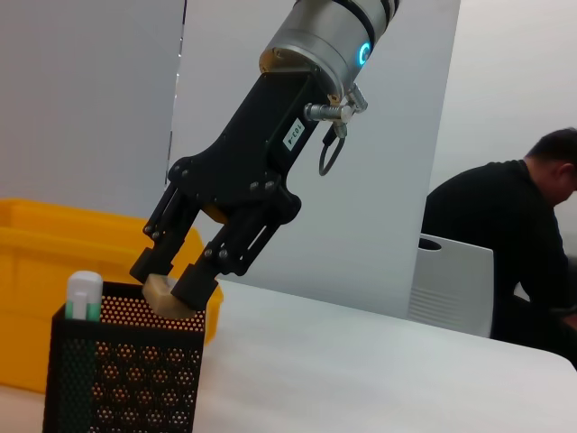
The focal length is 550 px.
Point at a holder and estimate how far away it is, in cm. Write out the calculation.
Position in the image: (126, 369)
Opposite edges: (48, 354), (200, 368)
Size in pixels = √((200 - 48)² + (368 - 354)²) = 153 px
Real size ≈ 6.9 cm
Depth = focal length × real size / size in pixels = 550 × 6.9 / 153 = 24.8 cm
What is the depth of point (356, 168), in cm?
82.8
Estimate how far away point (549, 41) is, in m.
1.902
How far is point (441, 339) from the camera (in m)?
0.678
